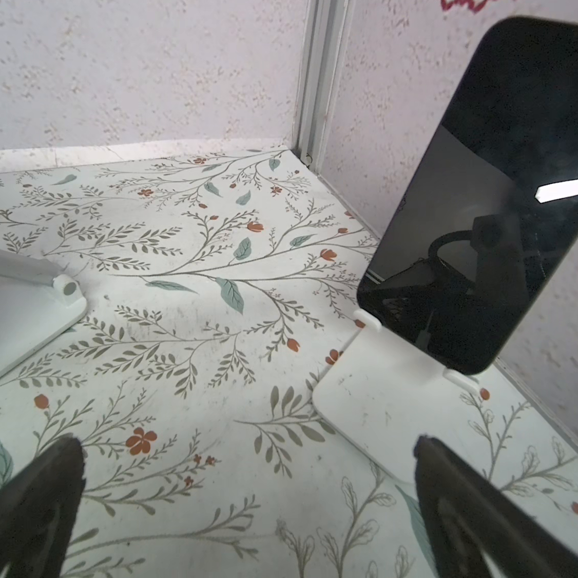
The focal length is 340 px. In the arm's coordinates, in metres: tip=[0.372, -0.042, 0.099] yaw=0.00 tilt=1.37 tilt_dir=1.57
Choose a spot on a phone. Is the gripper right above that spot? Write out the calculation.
Phone: at (563, 93)
Going straight down, the gripper lands at: (241, 557)
Error right in the image ≈ 0.128 m
Error up in the image ≈ 0.106 m
Image right, in the arm's axes = (cos(yaw), sin(yaw)) = (cos(0.00), sin(0.00)) = (1.000, 0.000)
Image up, in the arm's axes = (-sin(yaw), cos(yaw)) = (0.000, 1.000)
Move = error right × image right + error up × image up = 0.128 × (1.000, 0.000) + 0.106 × (0.000, 1.000) = (0.128, 0.106) m
Goal = tip + move = (0.372, -0.042) + (0.128, 0.106) = (0.500, 0.064) m
Length of the move = √(0.128² + 0.106²) = 0.166 m
Lined up (within 0.02 m)? 0.166 ≥ 0.02, so no
